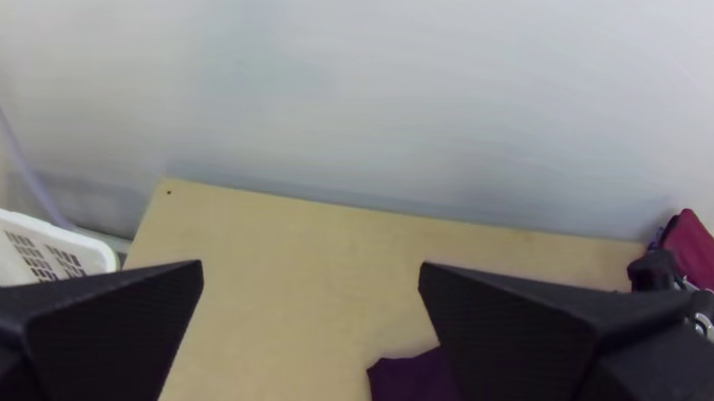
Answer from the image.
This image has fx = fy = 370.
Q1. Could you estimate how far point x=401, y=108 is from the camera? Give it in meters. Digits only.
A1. 0.469

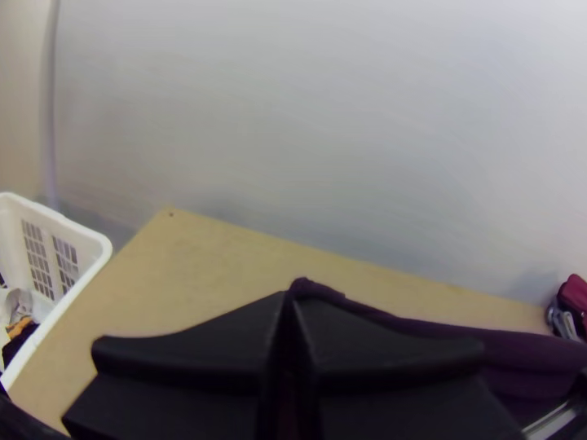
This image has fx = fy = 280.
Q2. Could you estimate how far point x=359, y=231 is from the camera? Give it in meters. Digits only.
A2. 0.539

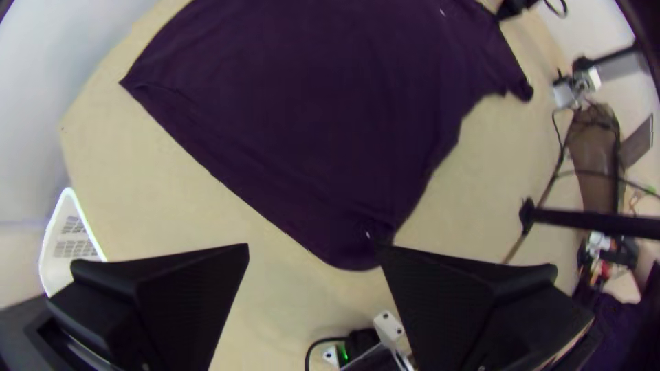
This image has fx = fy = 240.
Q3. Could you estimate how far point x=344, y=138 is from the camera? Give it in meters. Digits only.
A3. 0.280

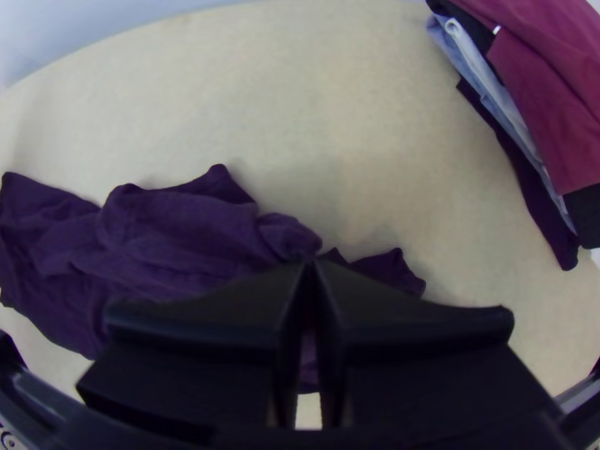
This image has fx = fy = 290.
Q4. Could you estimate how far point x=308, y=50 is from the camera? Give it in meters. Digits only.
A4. 0.258

